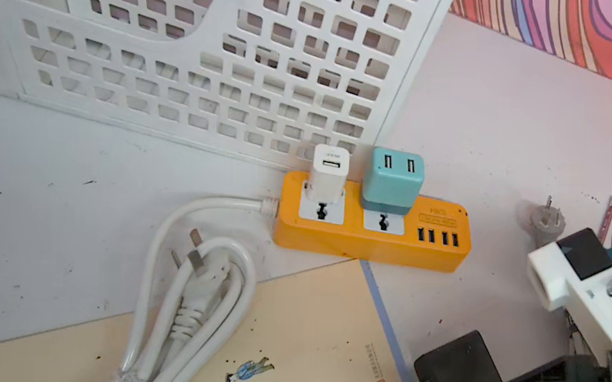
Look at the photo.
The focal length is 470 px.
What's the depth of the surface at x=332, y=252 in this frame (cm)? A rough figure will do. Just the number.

38

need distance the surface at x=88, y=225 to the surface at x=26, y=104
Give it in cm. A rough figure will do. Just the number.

11

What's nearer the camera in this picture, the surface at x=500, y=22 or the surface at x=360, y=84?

surface at x=360, y=84

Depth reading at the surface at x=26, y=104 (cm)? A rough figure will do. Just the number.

41

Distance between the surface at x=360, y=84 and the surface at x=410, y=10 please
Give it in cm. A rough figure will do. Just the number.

7

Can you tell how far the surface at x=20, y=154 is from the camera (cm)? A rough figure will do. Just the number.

39

